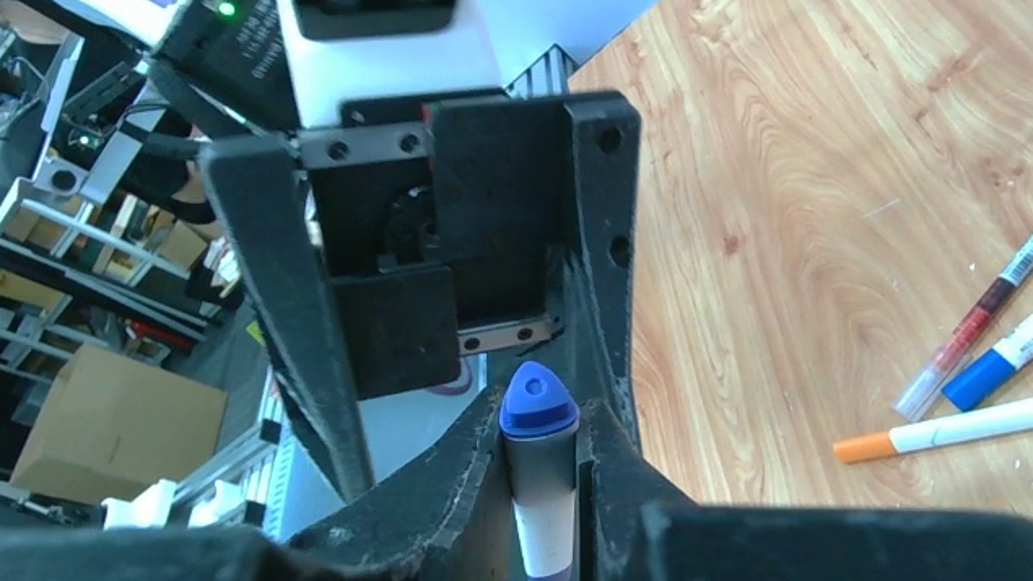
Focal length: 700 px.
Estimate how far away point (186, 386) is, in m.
3.472
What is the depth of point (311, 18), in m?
0.178
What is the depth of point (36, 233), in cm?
385.5
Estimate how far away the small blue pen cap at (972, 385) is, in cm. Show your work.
Real size ≈ 3.0 cm
Opposite edges: (953, 402), (1004, 359)
Size in the image = √((1004 − 953)² + (402 − 359)²) = 67 px
Depth = focal length × real size / size in the image = 700 × 3.0 / 67 = 31.3 cm
